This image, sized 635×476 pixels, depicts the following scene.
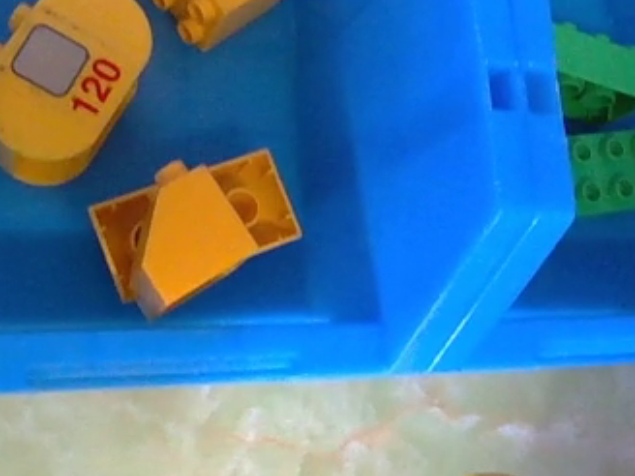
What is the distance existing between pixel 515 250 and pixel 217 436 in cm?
12.3

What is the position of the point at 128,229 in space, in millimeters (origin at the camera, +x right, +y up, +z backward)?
(-60, 3, -236)

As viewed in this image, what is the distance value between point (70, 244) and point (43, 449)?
67mm

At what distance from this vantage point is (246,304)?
0.27m

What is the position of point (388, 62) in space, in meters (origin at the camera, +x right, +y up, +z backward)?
(0.020, 0.051, -0.226)

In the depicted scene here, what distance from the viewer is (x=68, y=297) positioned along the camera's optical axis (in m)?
0.24

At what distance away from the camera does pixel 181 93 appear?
0.888 feet

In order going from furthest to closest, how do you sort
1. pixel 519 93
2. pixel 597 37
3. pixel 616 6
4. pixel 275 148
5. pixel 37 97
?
pixel 616 6, pixel 597 37, pixel 275 148, pixel 37 97, pixel 519 93

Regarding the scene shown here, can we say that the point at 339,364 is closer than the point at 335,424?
Yes

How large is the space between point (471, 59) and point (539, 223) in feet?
0.14

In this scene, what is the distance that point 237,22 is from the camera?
269 millimetres

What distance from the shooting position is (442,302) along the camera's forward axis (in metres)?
0.20

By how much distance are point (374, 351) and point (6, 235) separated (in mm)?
123

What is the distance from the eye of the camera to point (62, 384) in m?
0.19

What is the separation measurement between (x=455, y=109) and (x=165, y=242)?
8.3cm

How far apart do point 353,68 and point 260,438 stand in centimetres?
12.8

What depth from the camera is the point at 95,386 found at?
195 millimetres

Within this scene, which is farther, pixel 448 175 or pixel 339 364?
pixel 339 364

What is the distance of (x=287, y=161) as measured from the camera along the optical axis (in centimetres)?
28.2

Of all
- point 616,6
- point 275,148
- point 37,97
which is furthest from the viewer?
point 616,6

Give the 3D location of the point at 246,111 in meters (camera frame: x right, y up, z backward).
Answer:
(-0.026, 0.047, -0.280)

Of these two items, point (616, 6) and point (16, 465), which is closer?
point (16, 465)

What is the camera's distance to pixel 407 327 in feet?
0.70
